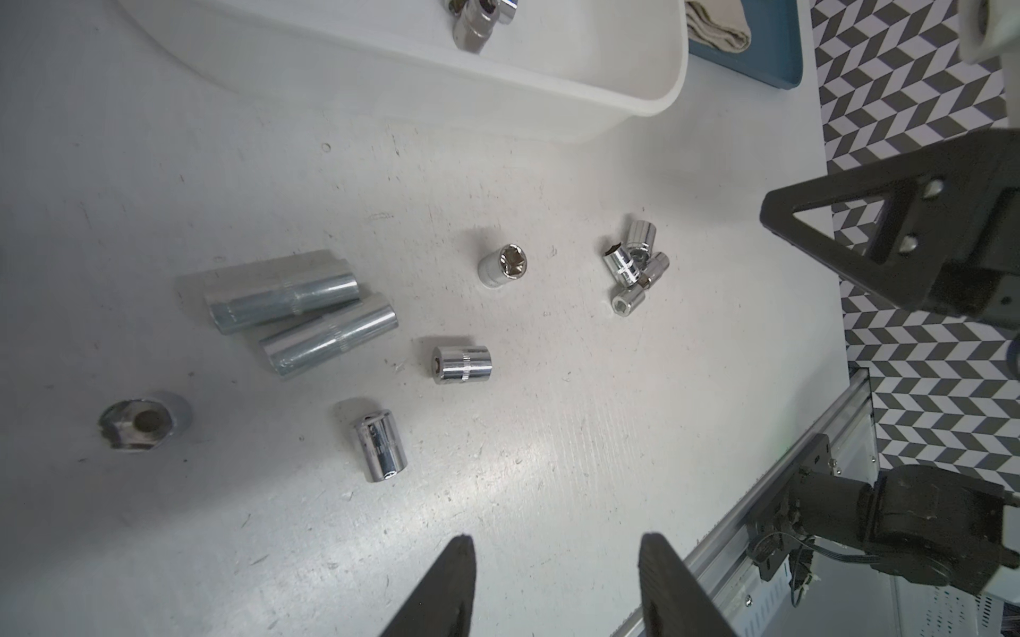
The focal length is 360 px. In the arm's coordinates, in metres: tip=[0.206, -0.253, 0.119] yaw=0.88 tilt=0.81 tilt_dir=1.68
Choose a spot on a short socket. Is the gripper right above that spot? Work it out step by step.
Short socket: at (504, 266)
Spot straight below the gripper: (413, 457)
Offset right in the picture ≈ 0.035 m
Offset up in the picture ≈ 0.088 m
Picture right, in the arm's axes = (cos(yaw), sin(yaw)) = (cos(0.88), sin(0.88)) = (0.637, 0.771)
Picture up, in the arm's axes = (-sin(yaw), cos(yaw)) = (-0.771, 0.637)
Move = offset right × picture right + offset up × picture up = 0.035 × (0.637, 0.771) + 0.088 × (-0.771, 0.637) = (-0.046, 0.083) m
Goal = tip + move = (0.206, -0.253) + (-0.046, 0.083) = (0.160, -0.170) m
Distance to move = √((-0.046)² + 0.083²) = 0.095 m
Lined up (within 0.02 m)? 0.095 ≥ 0.02, so no
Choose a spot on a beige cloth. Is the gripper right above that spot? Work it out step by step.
Beige cloth: at (717, 23)
Spot straight below the gripper: (413, 457)
Offset right in the picture ≈ 0.226 m
Offset up in the picture ≈ 0.303 m
Picture right, in the arm's axes = (cos(yaw), sin(yaw)) = (cos(0.88), sin(0.88)) = (0.637, 0.771)
Picture up, in the arm's axes = (-sin(yaw), cos(yaw)) = (-0.771, 0.637)
Move = offset right × picture right + offset up × picture up = 0.226 × (0.637, 0.771) + 0.303 × (-0.771, 0.637) = (-0.090, 0.367) m
Goal = tip + move = (0.206, -0.253) + (-0.090, 0.367) = (0.116, 0.114) m
Distance to move = √((-0.090)² + 0.367²) = 0.378 m
Lined up (within 0.02 m)? 0.378 ≥ 0.02, so no
